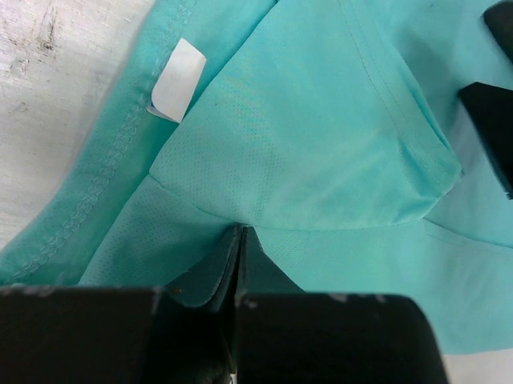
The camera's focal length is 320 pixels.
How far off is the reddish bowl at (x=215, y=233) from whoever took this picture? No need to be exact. Not in view
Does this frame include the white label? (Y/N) Y
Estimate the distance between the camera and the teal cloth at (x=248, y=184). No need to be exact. 6 in
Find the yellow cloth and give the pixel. Not in frame
